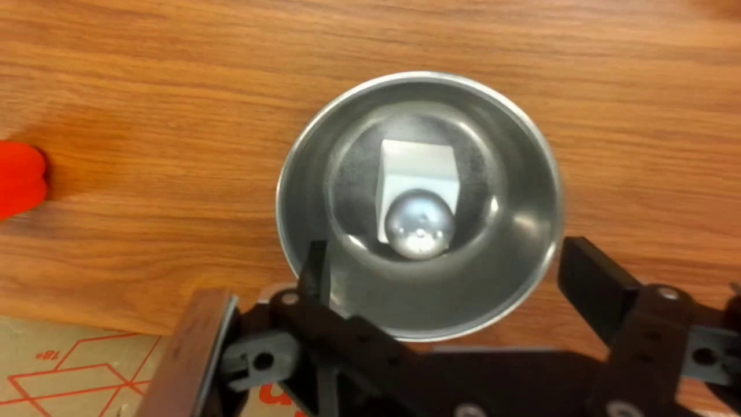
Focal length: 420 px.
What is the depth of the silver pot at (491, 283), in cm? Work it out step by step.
Real span ≈ 12.3 cm
Opposite edges: (311, 120), (532, 290)
Span in the image = √((532 − 311)² + (290 − 120)²) = 279 px
Distance from the camera = focal length × real span ÷ span in the image = 420 × 12.3 ÷ 279 = 18.5 cm
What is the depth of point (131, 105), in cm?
22.0
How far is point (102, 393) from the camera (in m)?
0.270
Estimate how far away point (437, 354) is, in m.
0.091
